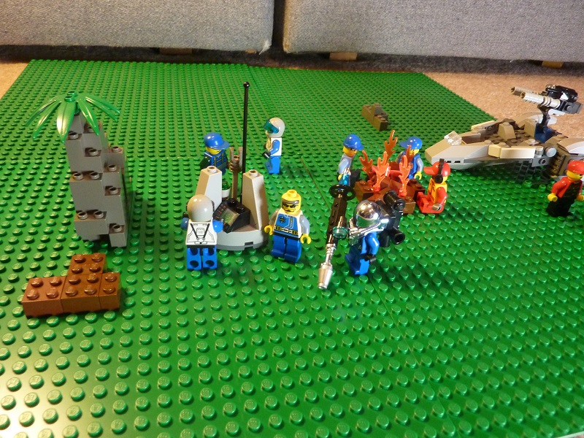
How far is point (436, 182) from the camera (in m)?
0.283
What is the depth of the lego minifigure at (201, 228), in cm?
21.9
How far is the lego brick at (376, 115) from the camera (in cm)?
43.7
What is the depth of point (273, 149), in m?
0.312
